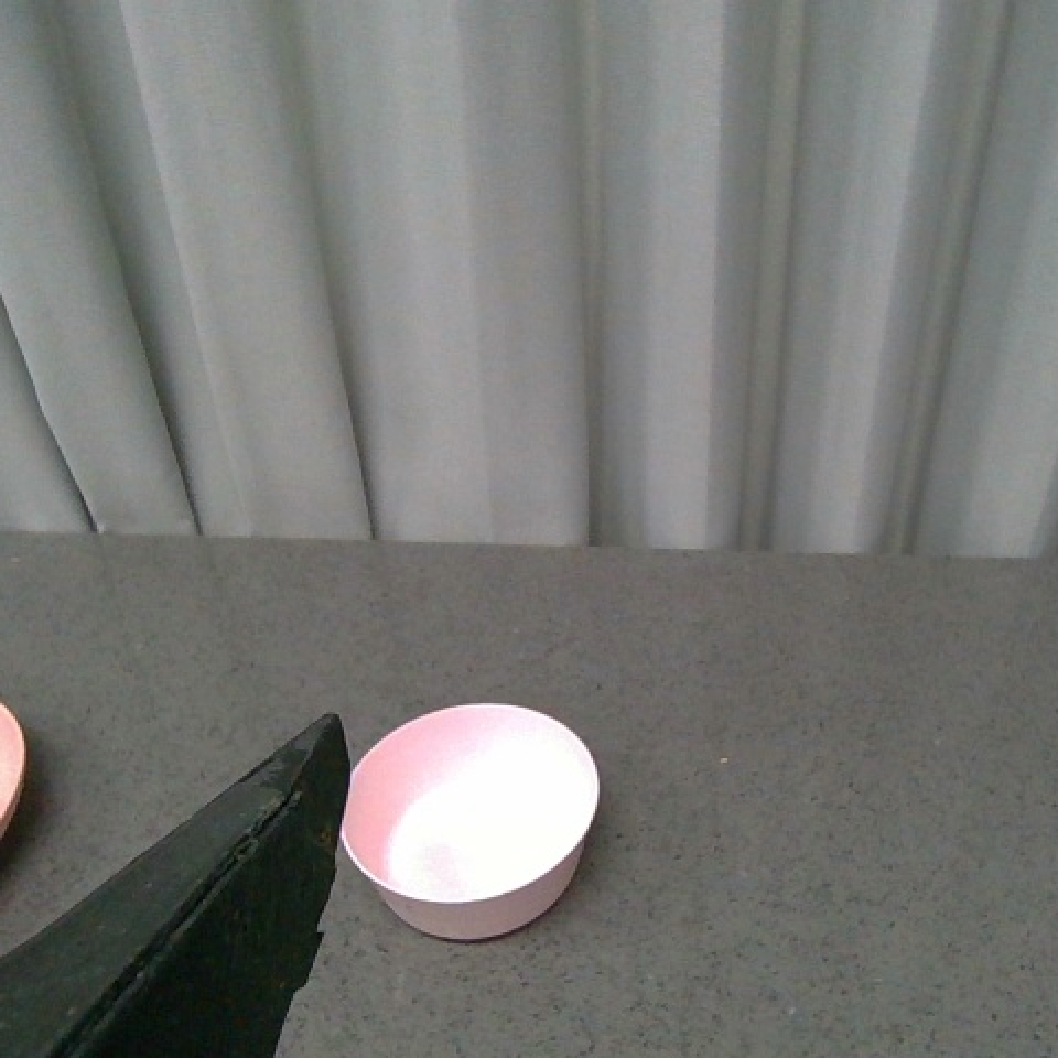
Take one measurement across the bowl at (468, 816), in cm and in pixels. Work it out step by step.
Actual size ≈ 12.1 cm
Opposite edges: (427, 930), (503, 704)
Apparent size = sqrt((503 - 427)^2 + (930 - 704)^2) = 238 px
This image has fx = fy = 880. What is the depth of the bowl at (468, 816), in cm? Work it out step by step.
Distance = focal length * actual size / apparent size = 880 * 12.1 / 238 = 44.7 cm
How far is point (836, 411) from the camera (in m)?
0.653
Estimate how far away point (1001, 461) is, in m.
0.666
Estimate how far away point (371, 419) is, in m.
0.659
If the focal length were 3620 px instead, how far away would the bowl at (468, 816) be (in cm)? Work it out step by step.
Distance = focal length * actual size / apparent size = 3620 * 12.1 / 238 = 184.0 cm
